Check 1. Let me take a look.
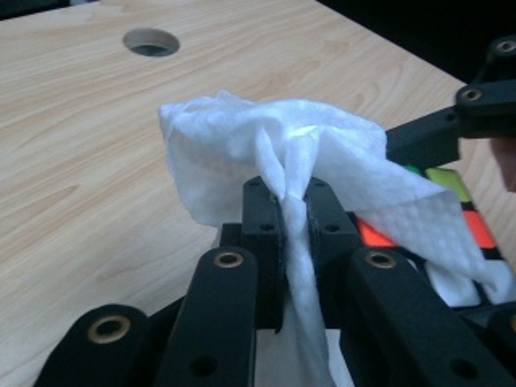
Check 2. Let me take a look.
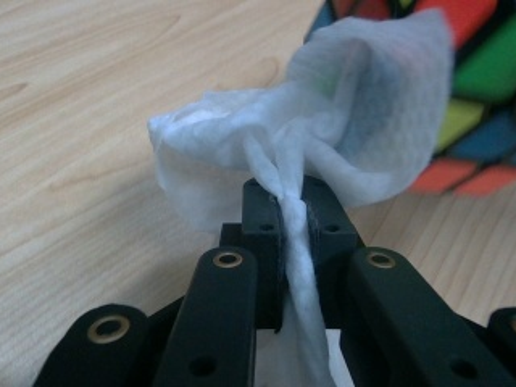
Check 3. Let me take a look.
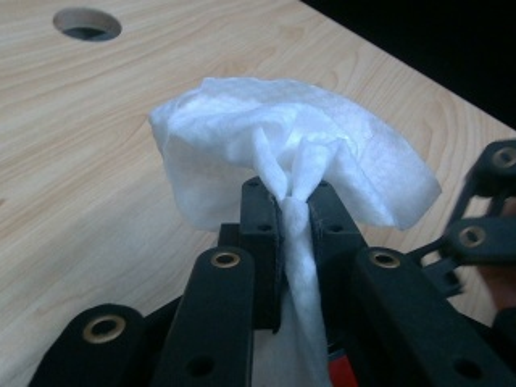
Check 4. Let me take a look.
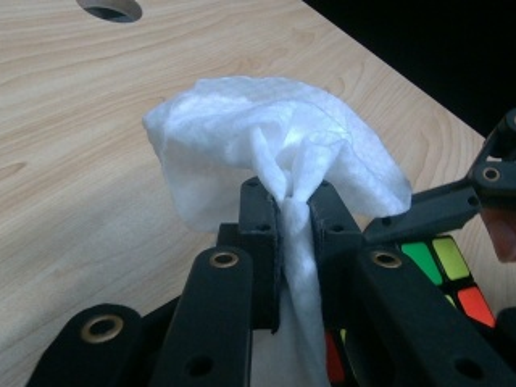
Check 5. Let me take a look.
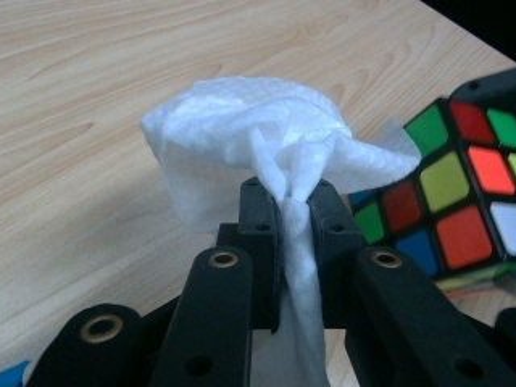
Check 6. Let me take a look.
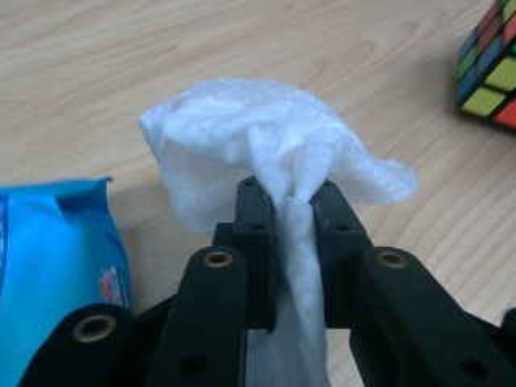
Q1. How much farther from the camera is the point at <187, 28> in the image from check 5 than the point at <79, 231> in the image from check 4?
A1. 95 mm

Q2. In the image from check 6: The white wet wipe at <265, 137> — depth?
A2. about 98 mm

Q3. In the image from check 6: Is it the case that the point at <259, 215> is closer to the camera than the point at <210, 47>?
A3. yep

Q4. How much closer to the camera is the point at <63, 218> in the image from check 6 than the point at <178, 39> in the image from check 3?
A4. 211 mm

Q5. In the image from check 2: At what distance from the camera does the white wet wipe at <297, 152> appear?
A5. about 90 mm

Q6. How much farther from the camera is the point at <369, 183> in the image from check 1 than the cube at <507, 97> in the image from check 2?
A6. 25 mm

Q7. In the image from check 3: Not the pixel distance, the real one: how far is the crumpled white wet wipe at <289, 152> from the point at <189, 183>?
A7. about 38 mm

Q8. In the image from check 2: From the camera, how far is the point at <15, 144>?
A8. about 143 mm

